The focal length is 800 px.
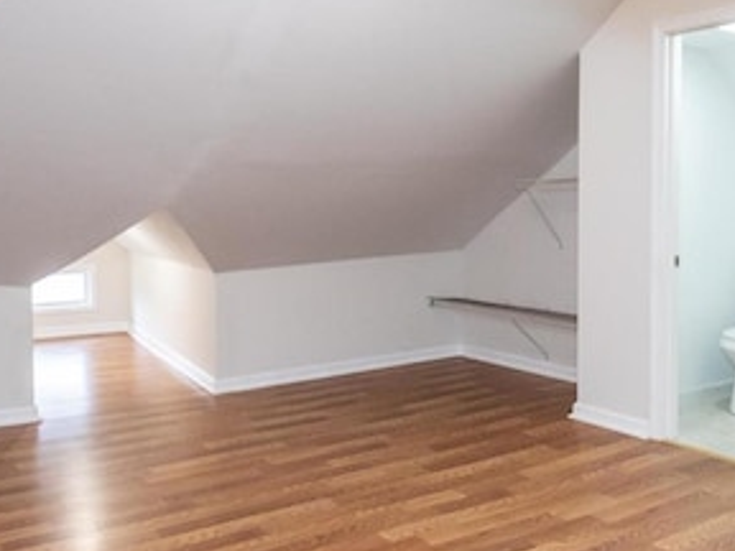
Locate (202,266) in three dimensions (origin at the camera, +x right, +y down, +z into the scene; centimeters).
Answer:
(-101, -5, 493)

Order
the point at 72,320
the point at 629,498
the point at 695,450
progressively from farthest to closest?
1. the point at 72,320
2. the point at 695,450
3. the point at 629,498

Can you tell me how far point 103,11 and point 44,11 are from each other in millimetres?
189

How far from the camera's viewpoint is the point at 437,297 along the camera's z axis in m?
5.75

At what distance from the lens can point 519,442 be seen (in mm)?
3709

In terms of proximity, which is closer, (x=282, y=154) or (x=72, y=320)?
(x=282, y=154)

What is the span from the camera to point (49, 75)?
2.99 metres

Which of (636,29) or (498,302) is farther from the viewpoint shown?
(498,302)

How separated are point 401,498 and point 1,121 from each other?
2.12 metres

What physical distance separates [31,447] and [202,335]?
1463 millimetres

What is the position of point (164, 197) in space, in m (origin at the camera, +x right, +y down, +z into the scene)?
(-1.02, -0.39, 4.05)

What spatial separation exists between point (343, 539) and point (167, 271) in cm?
352

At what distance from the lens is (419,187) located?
480 cm

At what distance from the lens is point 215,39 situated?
10.1 ft

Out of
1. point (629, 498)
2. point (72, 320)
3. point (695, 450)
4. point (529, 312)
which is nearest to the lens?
point (629, 498)

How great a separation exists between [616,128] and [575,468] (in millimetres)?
1559

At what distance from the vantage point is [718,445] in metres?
3.66

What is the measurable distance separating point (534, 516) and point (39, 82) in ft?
7.86

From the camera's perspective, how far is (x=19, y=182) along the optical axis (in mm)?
3541

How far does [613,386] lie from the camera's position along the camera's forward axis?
3839 mm

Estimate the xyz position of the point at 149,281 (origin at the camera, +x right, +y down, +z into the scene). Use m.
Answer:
(-1.71, 0.05, 6.33)

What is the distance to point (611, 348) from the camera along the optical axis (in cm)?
383
